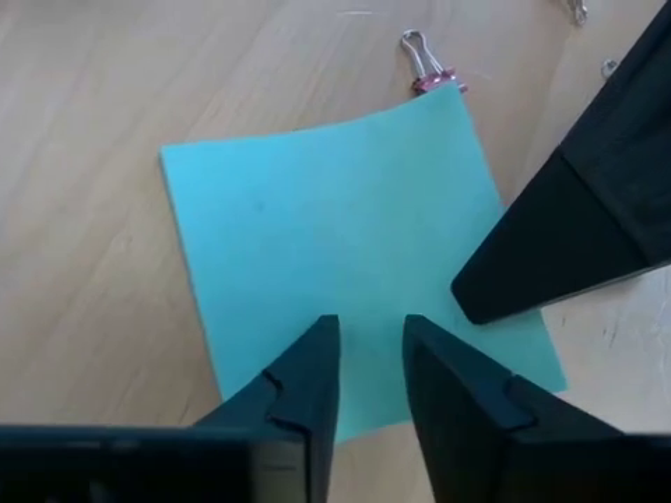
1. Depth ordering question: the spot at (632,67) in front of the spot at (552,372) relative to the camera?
Yep
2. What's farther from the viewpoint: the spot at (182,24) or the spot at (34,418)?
The spot at (182,24)
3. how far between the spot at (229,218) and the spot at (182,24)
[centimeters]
5.0cm
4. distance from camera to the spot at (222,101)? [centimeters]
11.0cm
